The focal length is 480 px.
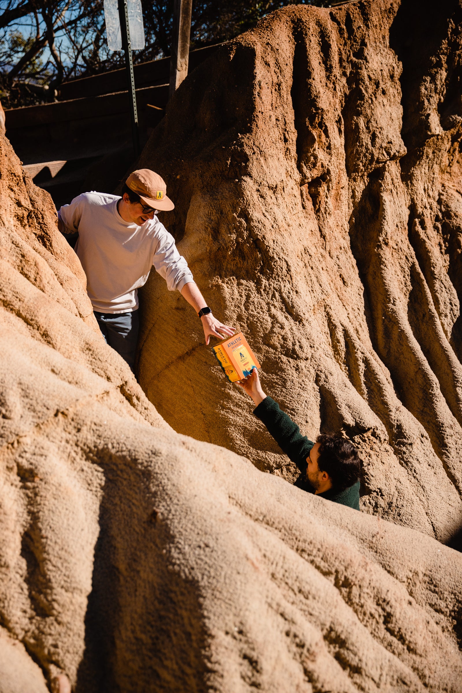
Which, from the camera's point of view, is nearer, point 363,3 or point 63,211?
point 63,211

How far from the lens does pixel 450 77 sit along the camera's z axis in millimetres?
3623

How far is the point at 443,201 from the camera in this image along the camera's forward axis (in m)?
3.88

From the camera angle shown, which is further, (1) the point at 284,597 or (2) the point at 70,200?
(2) the point at 70,200

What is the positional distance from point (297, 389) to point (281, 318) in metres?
0.41

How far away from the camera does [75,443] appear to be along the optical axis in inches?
52.2

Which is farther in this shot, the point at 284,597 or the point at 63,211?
the point at 63,211

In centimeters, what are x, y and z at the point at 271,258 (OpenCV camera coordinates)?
(23, -49, 269)

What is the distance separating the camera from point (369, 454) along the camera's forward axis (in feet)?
8.94

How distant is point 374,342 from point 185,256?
1.52 metres

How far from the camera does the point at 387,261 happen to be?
346 cm

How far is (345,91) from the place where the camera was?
320 cm

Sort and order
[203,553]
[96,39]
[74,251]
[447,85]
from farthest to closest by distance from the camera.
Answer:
[96,39]
[447,85]
[74,251]
[203,553]

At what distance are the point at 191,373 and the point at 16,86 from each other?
19.9 feet

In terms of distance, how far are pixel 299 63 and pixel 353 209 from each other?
39.8 inches

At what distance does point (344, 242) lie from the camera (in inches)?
132

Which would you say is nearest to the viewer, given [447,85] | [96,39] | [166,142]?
[166,142]

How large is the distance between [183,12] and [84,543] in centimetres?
352

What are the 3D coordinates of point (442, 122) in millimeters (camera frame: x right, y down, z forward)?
(1617, -1717, 3666)

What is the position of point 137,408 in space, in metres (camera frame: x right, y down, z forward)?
(-0.32, 0.21, 1.65)

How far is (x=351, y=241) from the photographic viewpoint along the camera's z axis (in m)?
3.44

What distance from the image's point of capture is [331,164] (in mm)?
3139

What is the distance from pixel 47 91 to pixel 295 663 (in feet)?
22.6
